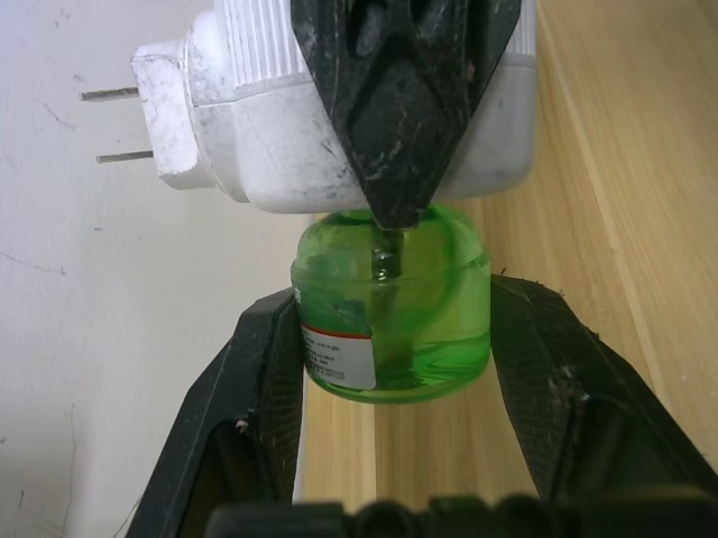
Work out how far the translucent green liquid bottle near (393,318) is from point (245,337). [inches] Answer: 1
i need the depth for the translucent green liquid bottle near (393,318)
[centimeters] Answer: 8
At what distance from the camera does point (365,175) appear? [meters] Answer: 0.06
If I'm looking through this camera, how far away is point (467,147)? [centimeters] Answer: 7
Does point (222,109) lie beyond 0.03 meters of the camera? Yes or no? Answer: yes
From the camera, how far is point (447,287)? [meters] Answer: 0.08
